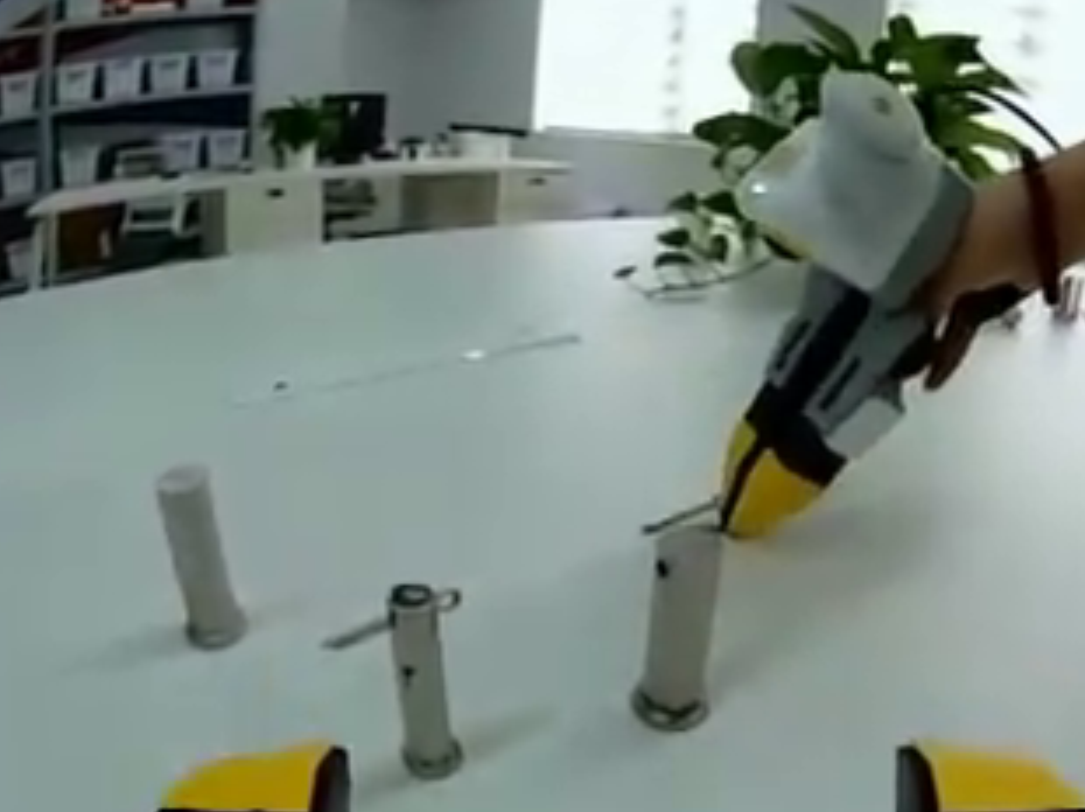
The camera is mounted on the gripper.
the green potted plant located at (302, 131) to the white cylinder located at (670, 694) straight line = 359.5 centimetres.
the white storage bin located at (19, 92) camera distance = 340.1 centimetres.
